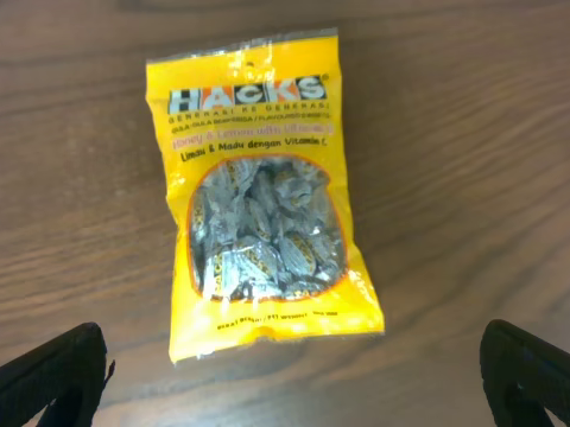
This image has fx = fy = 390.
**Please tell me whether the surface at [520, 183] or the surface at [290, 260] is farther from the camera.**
surface at [520, 183]

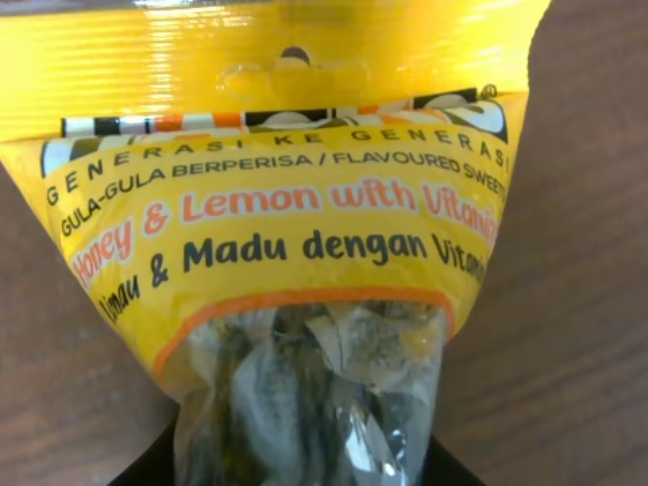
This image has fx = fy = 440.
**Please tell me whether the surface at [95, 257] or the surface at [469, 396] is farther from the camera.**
surface at [469, 396]

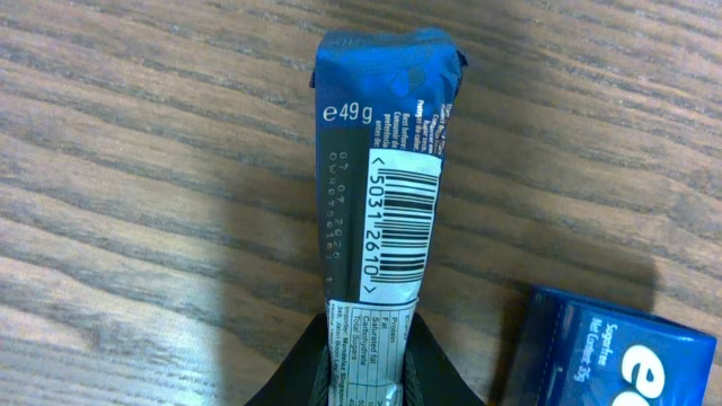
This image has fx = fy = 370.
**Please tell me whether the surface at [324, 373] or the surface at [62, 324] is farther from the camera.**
surface at [62, 324]

